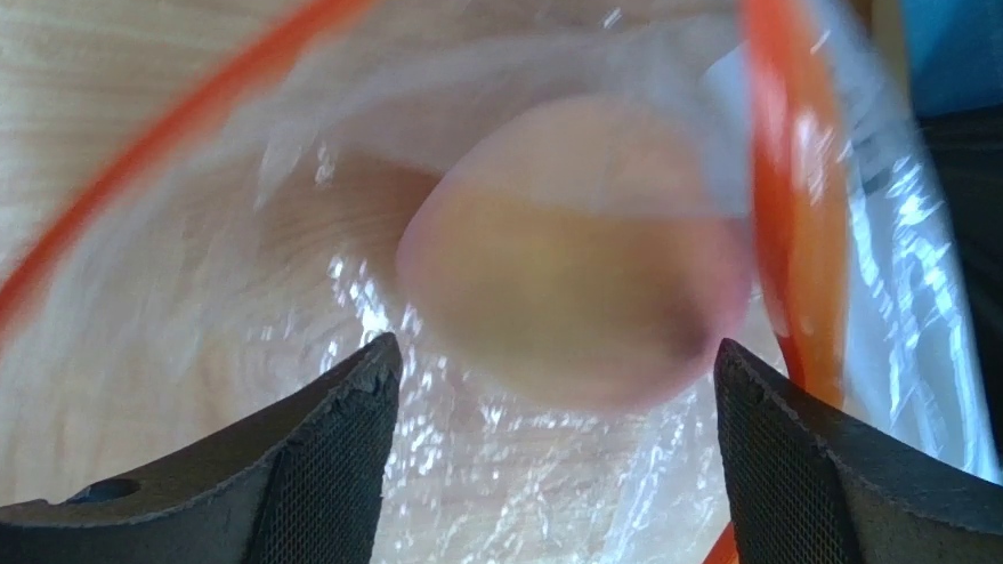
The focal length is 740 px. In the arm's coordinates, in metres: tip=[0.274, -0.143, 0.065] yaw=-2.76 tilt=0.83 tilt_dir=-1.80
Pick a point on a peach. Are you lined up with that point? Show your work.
Peach: pixel (574, 258)
Spot straight below the gripper: (444, 293)
Offset right in the image ≈ 0.012 m
Offset up in the image ≈ 0.017 m
Image right, in the arm's axes = (cos(yaw), sin(yaw)) = (cos(-2.76), sin(-2.76)) = (-0.928, -0.372)
Image up, in the arm's axes = (-sin(yaw), cos(yaw)) = (0.372, -0.928)
Move = offset right × image right + offset up × image up = 0.012 × (-0.928, -0.372) + 0.017 × (0.372, -0.928) = (-0.005, -0.020) m
Target = tip + move = (0.274, -0.143) + (-0.005, -0.020) = (0.269, -0.163) m
Length of the move = √((-0.005)² + (-0.020)²) = 0.021 m
Lined up (within 0.02 m)? 0.021 ≥ 0.02, so no
